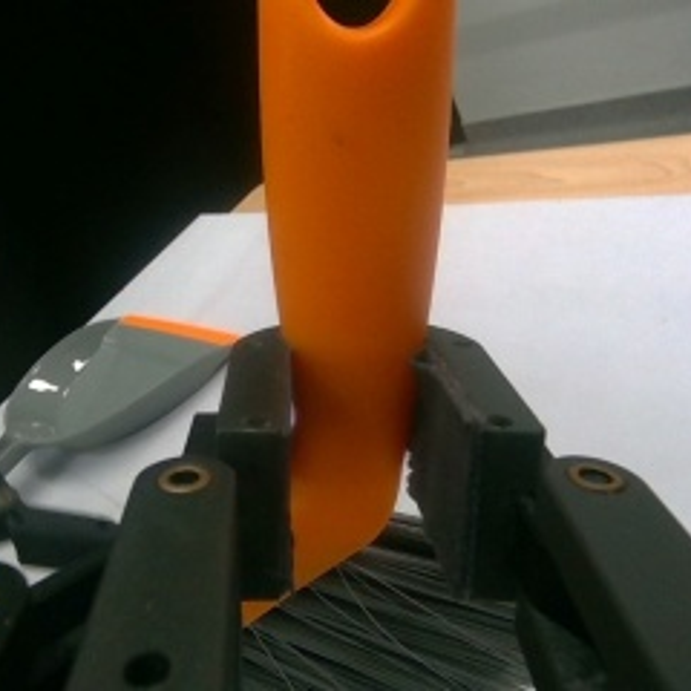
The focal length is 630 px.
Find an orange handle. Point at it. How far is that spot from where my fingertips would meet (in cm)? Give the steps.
Where the fingertips would meet: pixel (344, 393), depth ≈ 11.2 cm
Orange handle: pixel (358, 79), depth ≈ 7.6 cm
Forward = object depth - fingertip depth = 7.6 - 11.2 = -3.6 cm
Right of the fingertips ≈ -0.1 cm
Down from the fingertips ≈ -4.1 cm
Distance = √(forward² + right² + down²) = √((-3.6)² + (-0.1)² + (-4.1)²) = 5.5 cm
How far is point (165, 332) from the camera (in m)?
0.508
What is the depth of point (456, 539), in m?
0.080
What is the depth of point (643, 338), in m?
0.282
